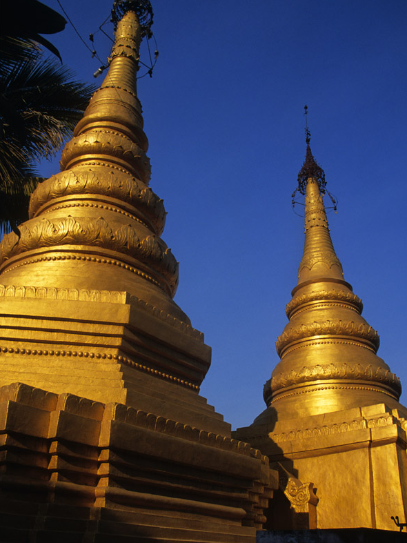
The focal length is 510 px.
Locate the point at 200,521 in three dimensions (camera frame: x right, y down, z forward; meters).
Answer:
(-0.04, 3.33, 6.78)

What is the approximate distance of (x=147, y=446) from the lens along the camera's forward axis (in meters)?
6.28

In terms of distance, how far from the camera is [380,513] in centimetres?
1017

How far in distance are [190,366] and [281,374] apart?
6.88 m

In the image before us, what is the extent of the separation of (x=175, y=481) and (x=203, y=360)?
2594mm

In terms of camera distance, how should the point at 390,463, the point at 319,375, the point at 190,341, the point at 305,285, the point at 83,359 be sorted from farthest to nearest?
the point at 305,285 > the point at 319,375 > the point at 390,463 > the point at 190,341 > the point at 83,359

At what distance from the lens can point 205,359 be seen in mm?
8979

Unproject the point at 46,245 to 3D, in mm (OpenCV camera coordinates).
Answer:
(-2826, -459, 9162)

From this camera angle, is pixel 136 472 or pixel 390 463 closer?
pixel 136 472

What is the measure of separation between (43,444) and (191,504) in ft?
7.28

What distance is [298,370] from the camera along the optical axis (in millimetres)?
14526

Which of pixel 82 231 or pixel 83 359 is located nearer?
pixel 83 359

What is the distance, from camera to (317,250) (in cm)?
1920

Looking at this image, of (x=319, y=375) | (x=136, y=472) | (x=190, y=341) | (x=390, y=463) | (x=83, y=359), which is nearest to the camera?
(x=136, y=472)

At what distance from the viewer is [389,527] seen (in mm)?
9978

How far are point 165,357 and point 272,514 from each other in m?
5.32

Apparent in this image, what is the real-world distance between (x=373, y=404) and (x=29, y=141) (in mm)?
10153

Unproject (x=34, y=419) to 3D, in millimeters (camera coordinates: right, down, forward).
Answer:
(-1901, 1657, 5704)

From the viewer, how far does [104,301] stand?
25.6 feet

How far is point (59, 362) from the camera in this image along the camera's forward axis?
7205 millimetres

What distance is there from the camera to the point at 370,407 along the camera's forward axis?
1174cm

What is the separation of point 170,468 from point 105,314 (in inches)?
95.2

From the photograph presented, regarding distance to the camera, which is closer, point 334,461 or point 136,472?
point 136,472
